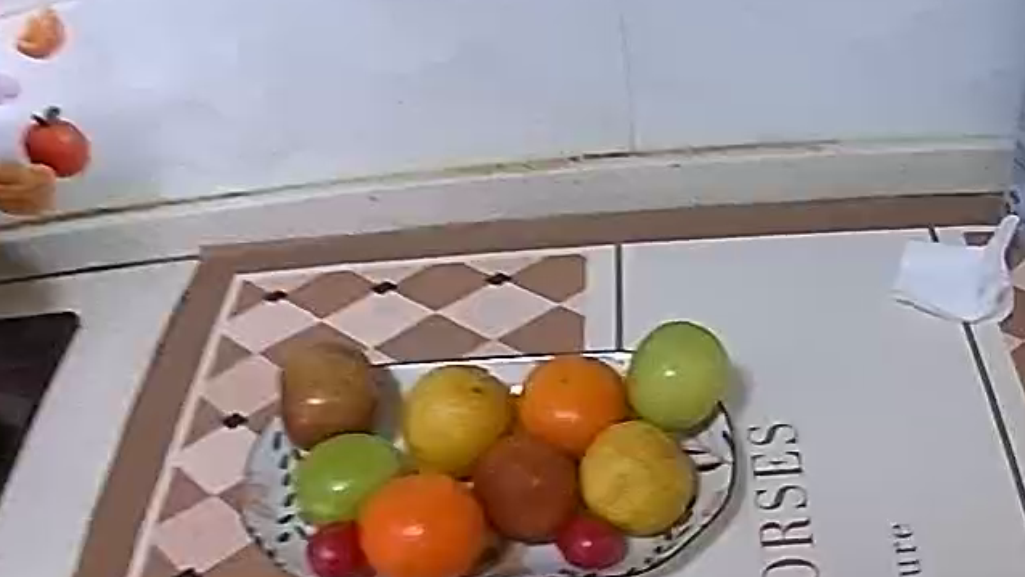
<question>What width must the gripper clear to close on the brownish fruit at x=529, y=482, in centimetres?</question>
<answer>roughly 5.4 centimetres</answer>
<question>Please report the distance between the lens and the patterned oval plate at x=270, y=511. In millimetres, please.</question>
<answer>That's 529 millimetres.</answer>
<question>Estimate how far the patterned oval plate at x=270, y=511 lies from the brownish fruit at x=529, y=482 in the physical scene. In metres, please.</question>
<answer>Roughly 0.159 metres.</answer>
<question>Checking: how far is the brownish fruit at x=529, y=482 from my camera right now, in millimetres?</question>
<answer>Looks like 487 millimetres.</answer>
